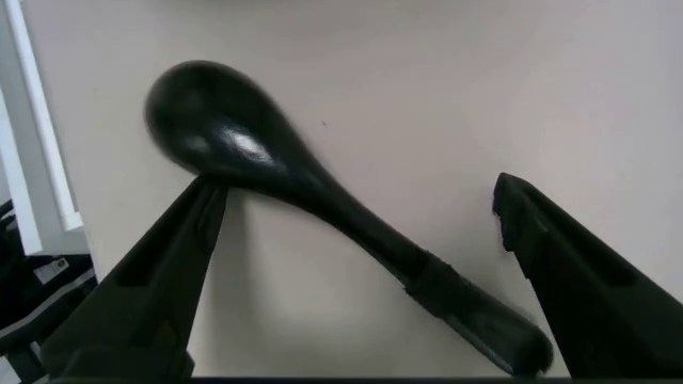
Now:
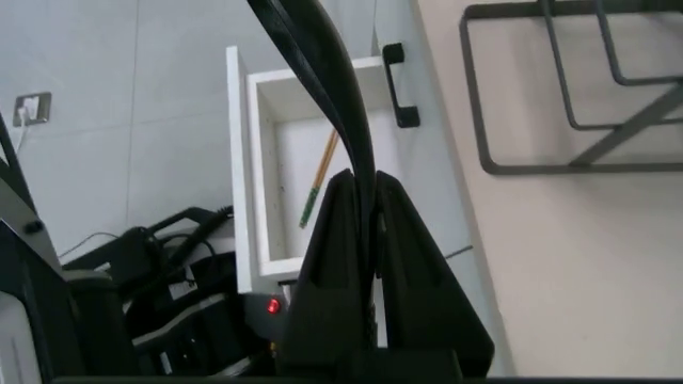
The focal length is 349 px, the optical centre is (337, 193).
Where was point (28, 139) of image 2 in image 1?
out of view
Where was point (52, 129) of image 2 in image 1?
out of view
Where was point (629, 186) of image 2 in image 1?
out of view
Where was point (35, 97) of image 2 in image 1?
out of view
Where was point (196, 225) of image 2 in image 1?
hidden
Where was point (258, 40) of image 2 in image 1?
out of view
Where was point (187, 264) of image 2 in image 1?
hidden
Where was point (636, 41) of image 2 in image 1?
out of view
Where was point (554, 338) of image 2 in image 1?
[138, 193]
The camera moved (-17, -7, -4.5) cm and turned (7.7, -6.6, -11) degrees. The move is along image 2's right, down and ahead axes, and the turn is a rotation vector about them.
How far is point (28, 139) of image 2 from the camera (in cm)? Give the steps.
Match in image 1: out of view, so can't triangulate
Depth ≈ 118.6 cm
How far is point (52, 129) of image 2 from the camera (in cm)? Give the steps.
Match in image 1: out of view, so can't triangulate
Depth ≈ 118.4 cm
